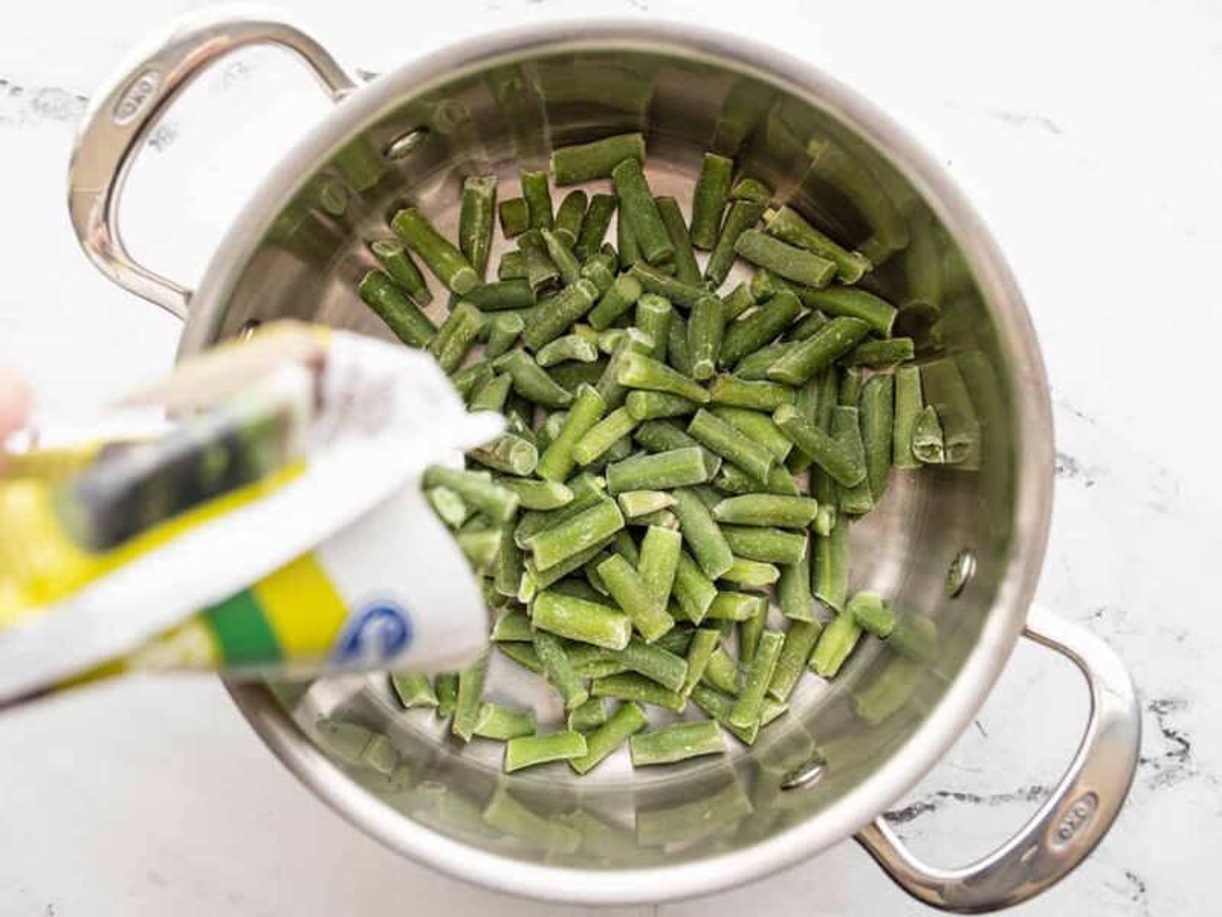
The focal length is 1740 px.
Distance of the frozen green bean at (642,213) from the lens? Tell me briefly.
519 millimeters, roughly.
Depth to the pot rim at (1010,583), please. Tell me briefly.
About 455 millimeters from the camera.
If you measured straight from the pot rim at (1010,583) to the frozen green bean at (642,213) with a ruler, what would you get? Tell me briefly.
About 156 millimeters apart.
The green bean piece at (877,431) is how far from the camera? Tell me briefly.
About 520 millimeters.
